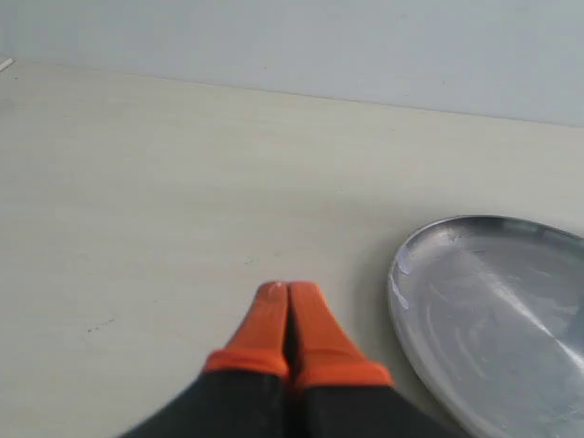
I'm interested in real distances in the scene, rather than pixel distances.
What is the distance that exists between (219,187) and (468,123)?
0.380m

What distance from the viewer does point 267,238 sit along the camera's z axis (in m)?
0.398

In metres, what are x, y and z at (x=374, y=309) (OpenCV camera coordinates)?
(0.061, 0.067, 0.351)

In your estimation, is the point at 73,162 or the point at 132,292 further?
the point at 73,162

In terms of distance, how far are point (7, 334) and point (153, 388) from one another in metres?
0.102

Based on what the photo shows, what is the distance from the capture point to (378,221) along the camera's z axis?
436 millimetres

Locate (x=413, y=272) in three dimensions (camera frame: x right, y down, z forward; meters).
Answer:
(0.097, 0.043, 0.375)

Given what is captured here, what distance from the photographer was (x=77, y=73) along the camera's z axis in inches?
24.27

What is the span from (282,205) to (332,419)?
375mm

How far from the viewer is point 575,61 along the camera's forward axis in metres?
0.622

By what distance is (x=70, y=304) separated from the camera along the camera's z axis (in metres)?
0.320

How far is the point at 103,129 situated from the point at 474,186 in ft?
1.351

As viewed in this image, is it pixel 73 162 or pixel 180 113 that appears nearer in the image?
pixel 73 162

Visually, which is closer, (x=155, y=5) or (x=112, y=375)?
(x=112, y=375)

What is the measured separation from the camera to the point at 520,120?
2.207 feet

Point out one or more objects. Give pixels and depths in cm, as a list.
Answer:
- plate (496,312): 35.9 cm

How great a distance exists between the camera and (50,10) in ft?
1.922

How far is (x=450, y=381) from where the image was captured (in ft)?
1.002
